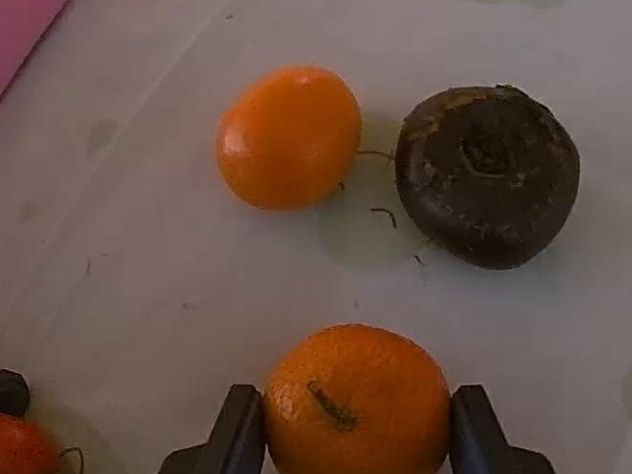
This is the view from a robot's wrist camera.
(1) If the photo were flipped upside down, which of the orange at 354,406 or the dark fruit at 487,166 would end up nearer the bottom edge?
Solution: the dark fruit
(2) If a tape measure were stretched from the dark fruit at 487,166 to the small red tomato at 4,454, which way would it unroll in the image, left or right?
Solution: left
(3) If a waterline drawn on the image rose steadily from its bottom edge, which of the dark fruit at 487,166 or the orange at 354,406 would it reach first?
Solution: the orange
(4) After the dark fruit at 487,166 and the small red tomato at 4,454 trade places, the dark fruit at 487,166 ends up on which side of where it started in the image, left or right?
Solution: left
